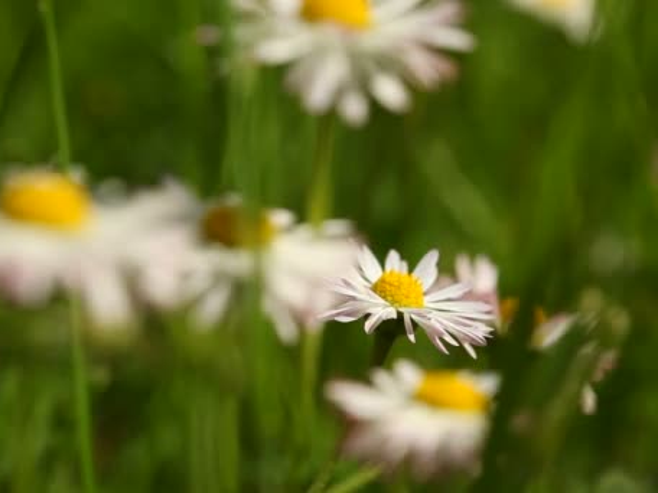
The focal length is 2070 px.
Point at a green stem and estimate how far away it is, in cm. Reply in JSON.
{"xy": [322, 173], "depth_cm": 19.5}
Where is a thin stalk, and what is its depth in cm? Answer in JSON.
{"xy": [309, 378], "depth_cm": 19.5}
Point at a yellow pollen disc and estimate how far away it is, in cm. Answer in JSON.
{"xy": [45, 199], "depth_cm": 19.5}
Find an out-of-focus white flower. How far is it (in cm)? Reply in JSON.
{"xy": [61, 241], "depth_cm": 19.3}
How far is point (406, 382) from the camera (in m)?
0.18
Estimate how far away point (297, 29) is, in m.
0.22
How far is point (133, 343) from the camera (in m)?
0.25
